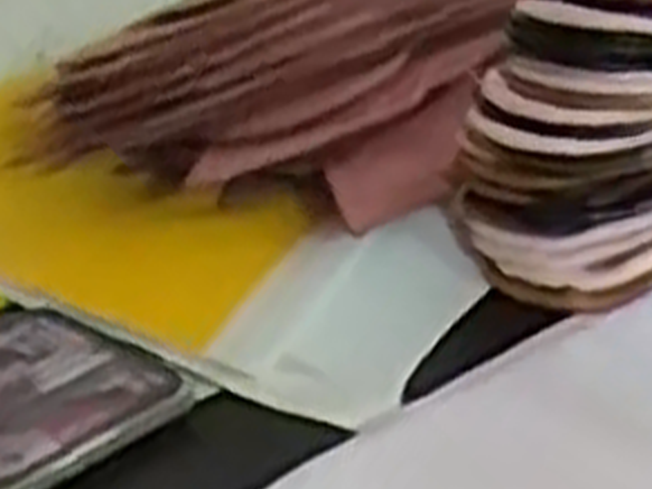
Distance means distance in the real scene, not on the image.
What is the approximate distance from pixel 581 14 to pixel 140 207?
18.3 centimetres

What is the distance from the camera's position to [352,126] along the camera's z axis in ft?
2.054

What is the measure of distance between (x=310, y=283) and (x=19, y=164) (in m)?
0.143

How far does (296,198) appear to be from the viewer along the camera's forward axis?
619 mm

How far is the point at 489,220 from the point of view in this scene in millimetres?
594

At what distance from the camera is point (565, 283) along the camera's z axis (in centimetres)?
57.0

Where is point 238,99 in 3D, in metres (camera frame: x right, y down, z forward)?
(-0.033, -0.054, 0.618)

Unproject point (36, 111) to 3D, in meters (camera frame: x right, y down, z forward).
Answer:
(-0.116, -0.053, 0.655)

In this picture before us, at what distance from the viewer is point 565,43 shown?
56.2 cm

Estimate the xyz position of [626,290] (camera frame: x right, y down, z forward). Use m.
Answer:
(0.101, 0.015, 0.566)

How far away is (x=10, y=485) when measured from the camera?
1.505 ft

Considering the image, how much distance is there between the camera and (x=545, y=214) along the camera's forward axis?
582 millimetres

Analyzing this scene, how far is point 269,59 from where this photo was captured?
61.9 centimetres

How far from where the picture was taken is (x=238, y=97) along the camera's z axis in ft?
2.030

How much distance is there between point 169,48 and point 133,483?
0.179m

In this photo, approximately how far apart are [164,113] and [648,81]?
0.176 metres
